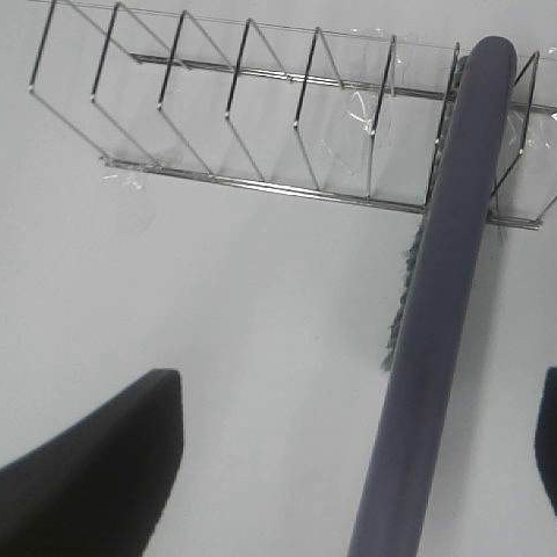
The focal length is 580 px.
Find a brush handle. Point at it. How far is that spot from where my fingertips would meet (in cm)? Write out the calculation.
Where the fingertips would meet: pixel (361, 409), depth ~ 12.0 cm
Brush handle: pixel (391, 511), depth ~ 24.6 cm
Forward = object depth - fingertip depth = 24.6 - 12.0 = 12.6 cm
Right of the fingertips ~ 1.3 cm
Down from the fingertips ~ 7.5 cm
Total distance = sqrt(forward**2 + right**2 + down**2) = sqrt(12.6**2 + 1.3**2 + 7.5**2) = 14.7 cm
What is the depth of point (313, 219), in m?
0.394
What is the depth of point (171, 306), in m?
0.388
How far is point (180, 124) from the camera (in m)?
0.408
